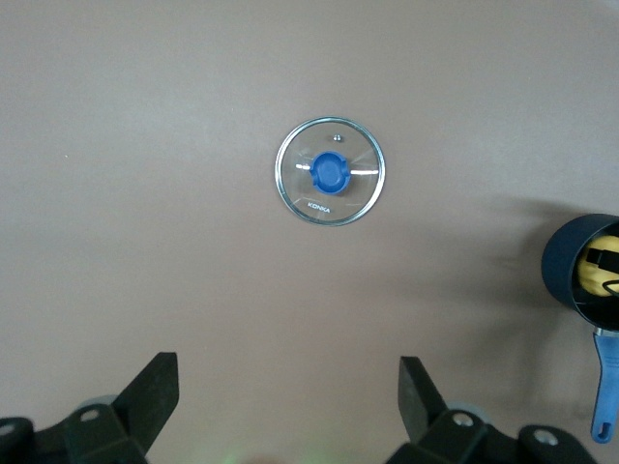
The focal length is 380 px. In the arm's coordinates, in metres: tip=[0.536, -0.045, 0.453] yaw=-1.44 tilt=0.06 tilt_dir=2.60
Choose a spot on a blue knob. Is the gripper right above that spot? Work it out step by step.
Blue knob: pixel (330, 171)
Where the gripper would land: (316, 237)
Offset right in the picture ~ 0.025 m
Offset up in the picture ~ 0.104 m
Picture right, in the arm's axes = (cos(yaw), sin(yaw)) = (cos(-1.44), sin(-1.44)) = (0.130, -0.991)
Picture up, in the arm's axes = (-sin(yaw), cos(yaw)) = (0.991, 0.130)
Move = offset right * picture right + offset up * picture up = 0.025 * (0.130, -0.991) + 0.104 * (0.991, 0.130) = (0.106, -0.011) m
New position = tip + move = (0.536, -0.045) + (0.106, -0.011) = (0.642, -0.056) m
Distance to move = sqrt(0.106**2 + (-0.011)**2) = 0.107 m
Lined up (within 0.02 m)? 0.107 >= 0.02, so no
